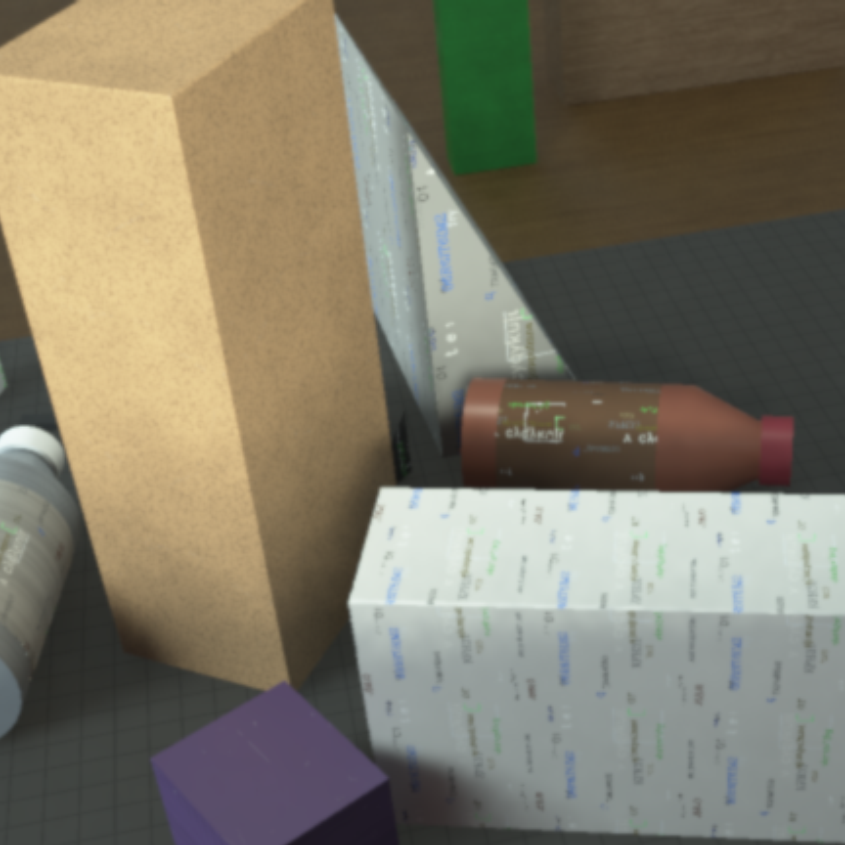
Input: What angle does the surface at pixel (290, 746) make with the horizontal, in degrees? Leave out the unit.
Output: 0
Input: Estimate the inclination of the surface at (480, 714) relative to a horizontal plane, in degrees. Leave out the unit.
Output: 90
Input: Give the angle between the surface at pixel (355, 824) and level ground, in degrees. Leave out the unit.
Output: 90
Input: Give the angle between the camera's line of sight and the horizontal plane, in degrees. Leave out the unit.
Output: 34
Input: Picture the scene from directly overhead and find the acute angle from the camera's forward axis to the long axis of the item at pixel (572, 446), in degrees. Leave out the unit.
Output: 75
